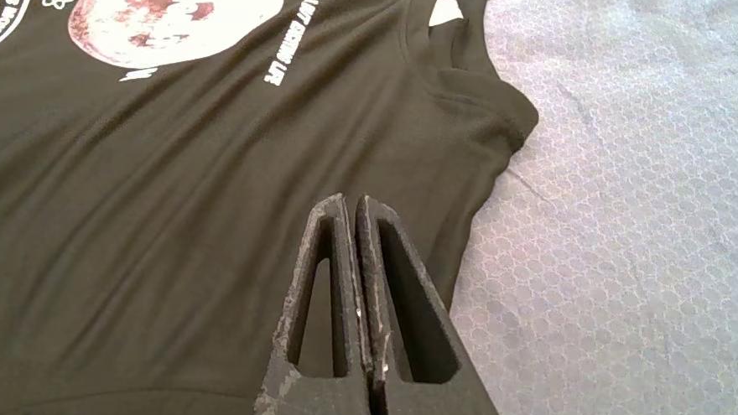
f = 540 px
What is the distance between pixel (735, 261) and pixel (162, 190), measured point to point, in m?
It comes to 0.268 metres.
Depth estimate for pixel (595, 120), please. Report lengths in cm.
30.0 centimetres from the camera.
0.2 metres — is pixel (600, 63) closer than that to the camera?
no
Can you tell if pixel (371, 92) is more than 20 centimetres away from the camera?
yes
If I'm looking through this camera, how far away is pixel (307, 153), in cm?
Roughly 25.9 centimetres from the viewpoint.
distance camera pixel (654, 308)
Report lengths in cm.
25.6 centimetres from the camera.
